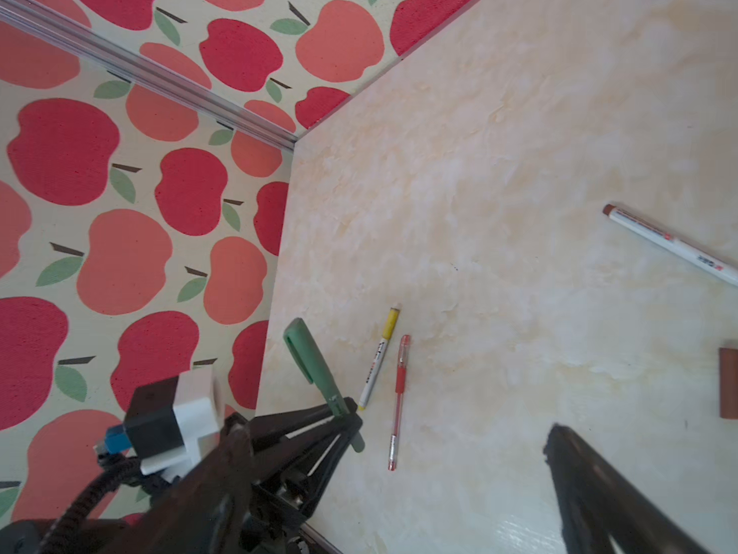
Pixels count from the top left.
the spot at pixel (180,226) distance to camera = 74.7 cm.
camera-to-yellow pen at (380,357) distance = 47.2 cm.
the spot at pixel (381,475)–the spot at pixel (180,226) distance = 61.5 cm.
